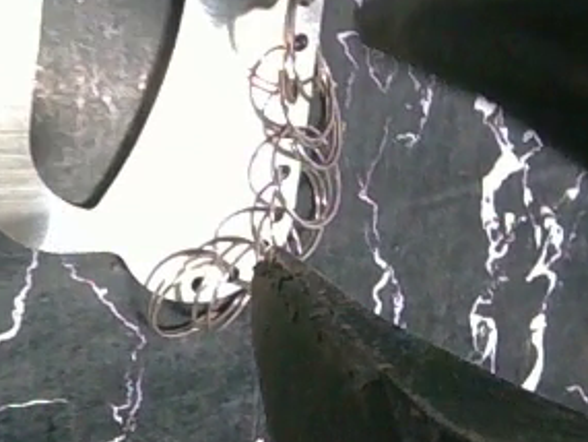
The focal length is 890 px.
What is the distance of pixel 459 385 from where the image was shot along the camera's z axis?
9.4cm

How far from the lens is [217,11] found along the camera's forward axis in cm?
19.2

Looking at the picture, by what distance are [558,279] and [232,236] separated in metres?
0.119

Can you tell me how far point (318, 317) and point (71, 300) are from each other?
3.90 inches

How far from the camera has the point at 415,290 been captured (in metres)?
0.256

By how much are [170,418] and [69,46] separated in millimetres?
97

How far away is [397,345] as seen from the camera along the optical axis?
0.103 meters

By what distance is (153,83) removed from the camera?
189 millimetres

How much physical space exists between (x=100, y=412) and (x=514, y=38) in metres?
0.123

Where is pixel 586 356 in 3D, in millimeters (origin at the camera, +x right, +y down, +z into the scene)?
(89, 42, 310)

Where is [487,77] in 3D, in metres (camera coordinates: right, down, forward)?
(0.034, -0.026, 0.171)

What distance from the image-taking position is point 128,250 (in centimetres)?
19.9

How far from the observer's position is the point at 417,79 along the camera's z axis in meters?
0.232

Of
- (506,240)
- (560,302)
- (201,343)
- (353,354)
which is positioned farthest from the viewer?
(560,302)

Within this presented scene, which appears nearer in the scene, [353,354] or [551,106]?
[353,354]

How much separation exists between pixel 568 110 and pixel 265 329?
67mm

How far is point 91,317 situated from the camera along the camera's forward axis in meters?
0.199

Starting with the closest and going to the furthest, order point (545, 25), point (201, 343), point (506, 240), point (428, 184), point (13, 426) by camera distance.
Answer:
1. point (545, 25)
2. point (13, 426)
3. point (201, 343)
4. point (428, 184)
5. point (506, 240)

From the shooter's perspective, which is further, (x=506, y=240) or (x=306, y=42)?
(x=506, y=240)

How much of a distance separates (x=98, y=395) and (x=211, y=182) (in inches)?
2.22

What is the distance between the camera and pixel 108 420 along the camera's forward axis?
21.2cm

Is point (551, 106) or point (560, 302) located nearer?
point (551, 106)

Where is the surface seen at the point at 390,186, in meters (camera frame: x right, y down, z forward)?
(0.023, -0.009, 0.238)
